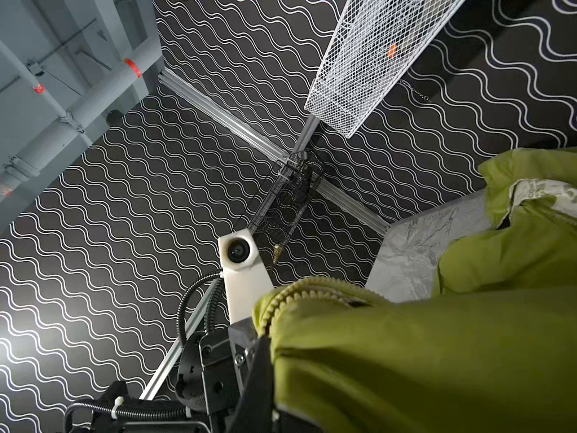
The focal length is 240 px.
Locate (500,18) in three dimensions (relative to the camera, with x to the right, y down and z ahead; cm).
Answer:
(29.6, -26.1, 35.5)

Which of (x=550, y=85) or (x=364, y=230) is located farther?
(x=364, y=230)

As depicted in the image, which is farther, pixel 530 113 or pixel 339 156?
pixel 339 156

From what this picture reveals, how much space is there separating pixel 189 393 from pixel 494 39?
0.591 m

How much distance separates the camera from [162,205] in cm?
72.7

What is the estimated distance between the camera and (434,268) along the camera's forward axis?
21.38 inches

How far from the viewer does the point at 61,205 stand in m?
0.647

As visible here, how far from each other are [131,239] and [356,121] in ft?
2.181

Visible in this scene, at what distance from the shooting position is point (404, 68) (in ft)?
1.067

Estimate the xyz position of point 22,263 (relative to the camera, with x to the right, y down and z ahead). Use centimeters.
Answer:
(-69.7, 11.4, 59.2)

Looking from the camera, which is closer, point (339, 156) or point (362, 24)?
point (362, 24)

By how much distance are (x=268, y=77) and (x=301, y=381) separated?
70.1 cm

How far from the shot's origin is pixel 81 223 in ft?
2.138

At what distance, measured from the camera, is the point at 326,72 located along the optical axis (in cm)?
46.7

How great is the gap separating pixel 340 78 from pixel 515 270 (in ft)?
1.296

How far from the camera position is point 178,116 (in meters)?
0.819

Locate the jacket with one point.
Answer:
[427, 357]

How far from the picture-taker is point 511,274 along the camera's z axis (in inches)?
14.01
